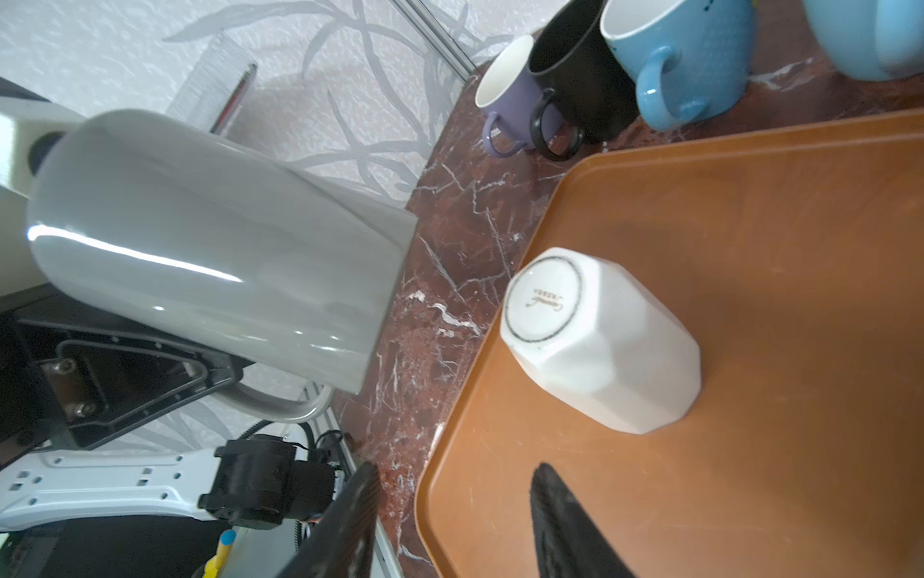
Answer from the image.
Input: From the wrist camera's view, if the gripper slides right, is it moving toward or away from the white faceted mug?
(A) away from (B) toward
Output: B
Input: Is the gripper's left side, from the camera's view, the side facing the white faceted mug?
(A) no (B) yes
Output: A
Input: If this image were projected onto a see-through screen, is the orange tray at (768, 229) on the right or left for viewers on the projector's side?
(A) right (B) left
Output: A
